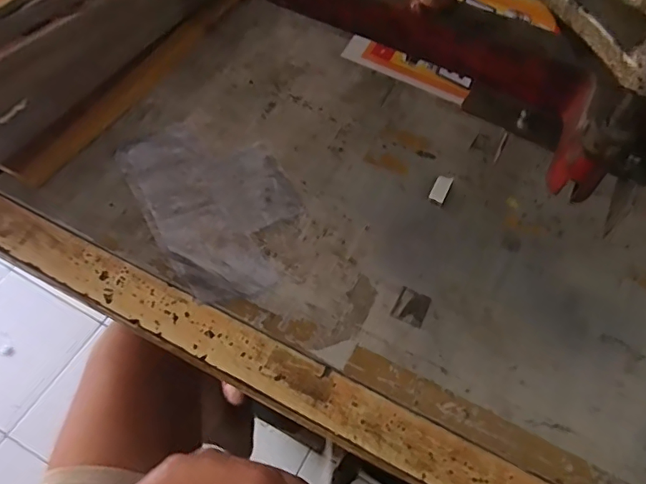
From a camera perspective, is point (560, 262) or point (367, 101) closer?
point (560, 262)

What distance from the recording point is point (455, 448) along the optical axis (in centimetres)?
30.7

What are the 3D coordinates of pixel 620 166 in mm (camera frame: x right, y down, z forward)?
(193, -49, 316)

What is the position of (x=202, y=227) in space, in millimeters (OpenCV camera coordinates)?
(-89, -10, 373)

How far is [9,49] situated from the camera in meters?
0.357

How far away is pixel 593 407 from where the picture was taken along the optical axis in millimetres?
317

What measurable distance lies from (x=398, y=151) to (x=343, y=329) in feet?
0.552

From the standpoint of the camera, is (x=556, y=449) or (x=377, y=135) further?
(x=377, y=135)

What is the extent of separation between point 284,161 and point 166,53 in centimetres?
16.3

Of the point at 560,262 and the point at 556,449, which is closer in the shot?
the point at 556,449

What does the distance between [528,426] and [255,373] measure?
177 mm

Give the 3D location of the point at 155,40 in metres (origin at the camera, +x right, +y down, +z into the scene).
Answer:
(-0.152, -0.183, 0.459)

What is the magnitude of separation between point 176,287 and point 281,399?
10.8 cm

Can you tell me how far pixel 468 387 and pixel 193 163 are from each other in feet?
0.884

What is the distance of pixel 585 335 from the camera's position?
0.346 meters

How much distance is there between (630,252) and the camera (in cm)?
38.1

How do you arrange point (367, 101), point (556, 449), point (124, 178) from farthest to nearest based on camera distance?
1. point (367, 101)
2. point (124, 178)
3. point (556, 449)

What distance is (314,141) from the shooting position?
426 millimetres

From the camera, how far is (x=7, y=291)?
1.325m

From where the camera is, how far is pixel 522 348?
338 millimetres

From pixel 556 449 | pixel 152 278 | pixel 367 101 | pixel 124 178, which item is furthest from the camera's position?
pixel 367 101

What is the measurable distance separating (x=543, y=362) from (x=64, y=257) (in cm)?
34.4

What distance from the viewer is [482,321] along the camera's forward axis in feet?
1.142
